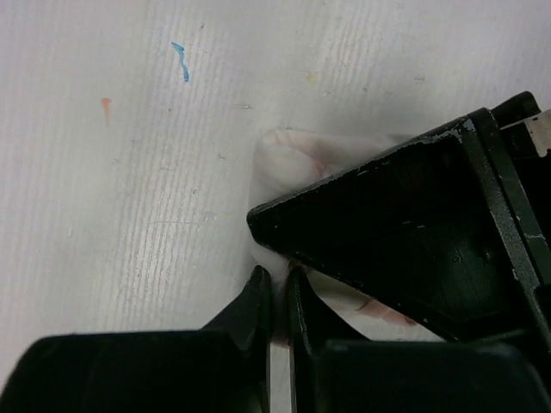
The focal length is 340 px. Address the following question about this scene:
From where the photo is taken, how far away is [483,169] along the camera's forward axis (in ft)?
0.28

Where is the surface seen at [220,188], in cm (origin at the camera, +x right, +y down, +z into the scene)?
(-2.7, -1.0, 14.7)

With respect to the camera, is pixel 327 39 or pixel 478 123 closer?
pixel 478 123

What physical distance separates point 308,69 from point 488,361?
0.14 metres

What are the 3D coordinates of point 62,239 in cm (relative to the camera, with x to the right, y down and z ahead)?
(-9.4, 1.2, 14.3)

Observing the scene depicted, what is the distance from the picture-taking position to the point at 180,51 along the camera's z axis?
14.0cm

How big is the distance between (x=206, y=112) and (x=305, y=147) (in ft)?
0.15

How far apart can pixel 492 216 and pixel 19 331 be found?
18.6cm

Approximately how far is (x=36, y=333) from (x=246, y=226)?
10.3 centimetres

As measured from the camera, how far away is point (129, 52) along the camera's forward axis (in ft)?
0.45

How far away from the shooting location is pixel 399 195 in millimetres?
108

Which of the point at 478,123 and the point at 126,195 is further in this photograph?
the point at 126,195

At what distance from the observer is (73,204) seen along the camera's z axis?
0.14 m

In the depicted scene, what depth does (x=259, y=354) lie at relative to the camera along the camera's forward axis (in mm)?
64

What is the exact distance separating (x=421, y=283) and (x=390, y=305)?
13 mm

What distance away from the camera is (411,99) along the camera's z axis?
152 mm

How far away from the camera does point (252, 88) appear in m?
0.14

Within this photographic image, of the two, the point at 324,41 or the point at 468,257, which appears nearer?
the point at 468,257

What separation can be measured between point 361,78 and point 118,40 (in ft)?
0.34

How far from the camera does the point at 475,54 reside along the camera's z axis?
152 mm

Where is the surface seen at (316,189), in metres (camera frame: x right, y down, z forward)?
(0.012, -0.008, 0.120)
